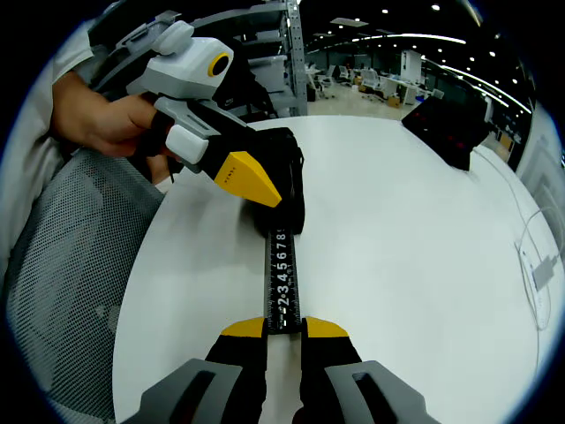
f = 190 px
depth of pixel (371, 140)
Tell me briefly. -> Looks like 31.0 cm.
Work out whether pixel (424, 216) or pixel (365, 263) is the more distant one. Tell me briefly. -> Looks like pixel (424, 216).
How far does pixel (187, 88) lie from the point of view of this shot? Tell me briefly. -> Maybe 12.0 cm.
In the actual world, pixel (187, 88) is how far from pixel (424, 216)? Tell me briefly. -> My estimate is 29.0 cm.
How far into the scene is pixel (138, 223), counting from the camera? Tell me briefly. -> I'd estimate 21.7 cm.
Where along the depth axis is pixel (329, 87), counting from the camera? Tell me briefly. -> 351.9 cm from the camera.
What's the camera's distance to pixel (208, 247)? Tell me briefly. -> Its depth is about 18.1 cm.
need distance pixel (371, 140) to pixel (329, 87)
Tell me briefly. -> ~458.2 cm
